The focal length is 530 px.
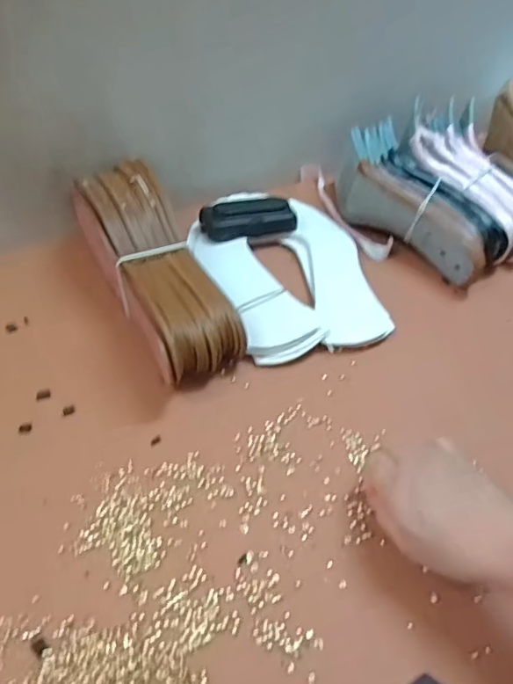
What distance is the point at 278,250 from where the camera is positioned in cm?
60.0

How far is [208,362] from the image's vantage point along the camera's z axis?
44.5 centimetres

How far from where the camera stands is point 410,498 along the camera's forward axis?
347mm

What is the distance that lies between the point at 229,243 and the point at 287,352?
0.153 m

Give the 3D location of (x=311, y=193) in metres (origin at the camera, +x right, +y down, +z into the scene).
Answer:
(0.070, -0.190, 0.685)

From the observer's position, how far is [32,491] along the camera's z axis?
38.3 centimetres

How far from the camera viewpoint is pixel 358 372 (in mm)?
491

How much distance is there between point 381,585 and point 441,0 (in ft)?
4.189

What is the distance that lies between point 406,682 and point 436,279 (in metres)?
0.405

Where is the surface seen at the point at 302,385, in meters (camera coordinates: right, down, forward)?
(0.041, 0.039, 0.473)

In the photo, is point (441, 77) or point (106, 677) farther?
point (441, 77)

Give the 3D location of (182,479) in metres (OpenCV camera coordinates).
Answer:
(-0.056, 0.103, 0.401)

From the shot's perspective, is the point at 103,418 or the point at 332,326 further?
the point at 332,326

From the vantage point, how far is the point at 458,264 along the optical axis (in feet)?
1.863

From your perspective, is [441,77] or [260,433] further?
[441,77]

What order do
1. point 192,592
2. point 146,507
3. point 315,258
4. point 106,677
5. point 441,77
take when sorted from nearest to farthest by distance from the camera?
point 106,677
point 192,592
point 146,507
point 315,258
point 441,77

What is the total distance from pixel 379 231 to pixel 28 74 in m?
0.389

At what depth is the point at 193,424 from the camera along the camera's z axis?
1.430 feet

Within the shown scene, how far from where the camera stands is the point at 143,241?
48.9 cm

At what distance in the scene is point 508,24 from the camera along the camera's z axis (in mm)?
1167

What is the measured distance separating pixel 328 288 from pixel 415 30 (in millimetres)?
991

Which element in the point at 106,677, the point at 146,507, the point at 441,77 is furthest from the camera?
the point at 441,77

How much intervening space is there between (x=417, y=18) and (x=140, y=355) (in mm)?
1144
